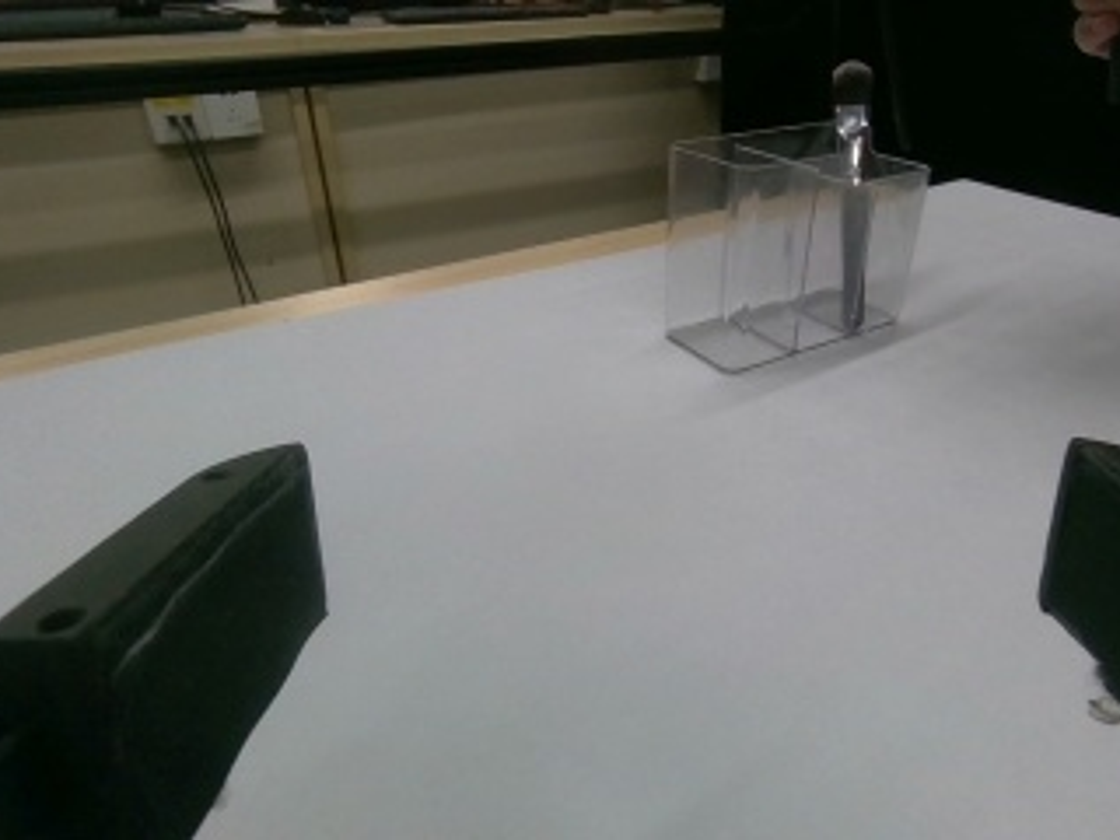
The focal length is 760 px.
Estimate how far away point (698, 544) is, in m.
0.266
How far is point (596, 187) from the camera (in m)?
1.760
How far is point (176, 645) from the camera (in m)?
0.061
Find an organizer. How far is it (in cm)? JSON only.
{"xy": [757, 264], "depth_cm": 34.8}
